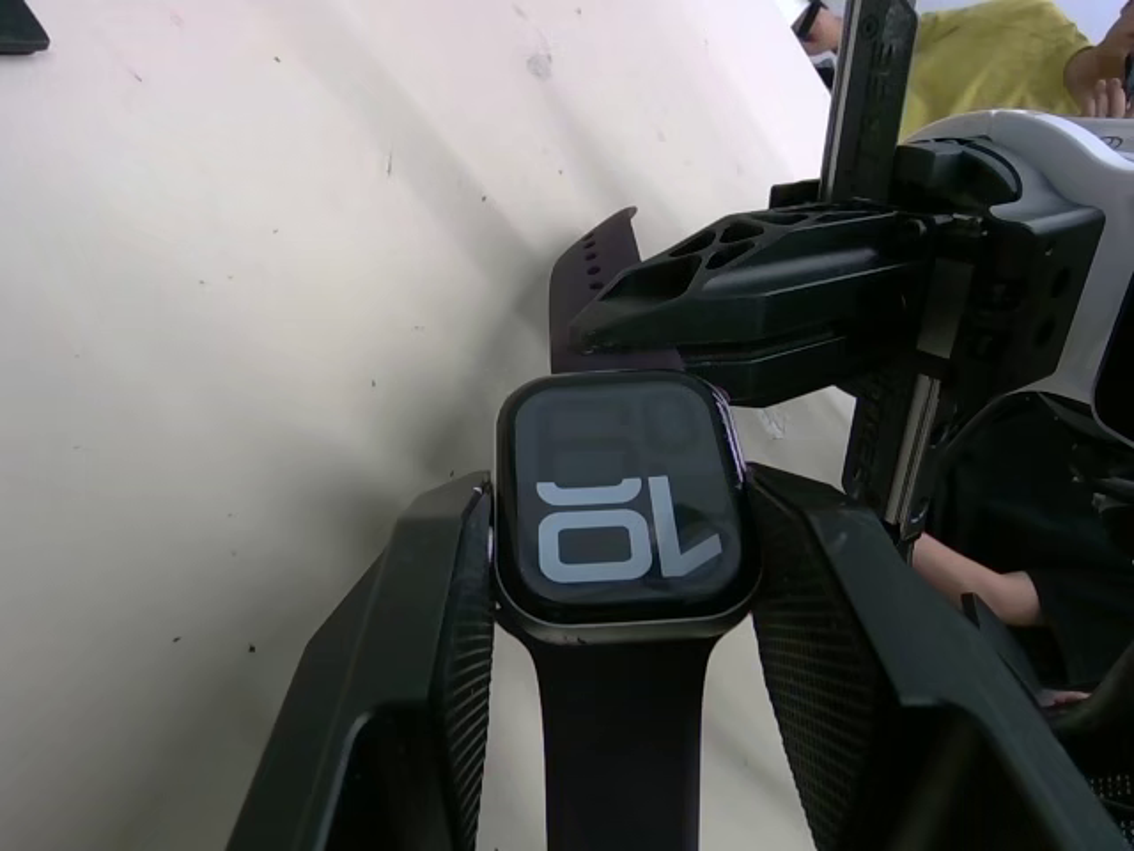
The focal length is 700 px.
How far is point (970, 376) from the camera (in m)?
0.142
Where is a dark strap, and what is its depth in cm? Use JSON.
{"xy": [621, 701], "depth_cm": 8.7}
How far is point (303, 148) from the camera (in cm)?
17.4
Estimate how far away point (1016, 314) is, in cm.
13.2
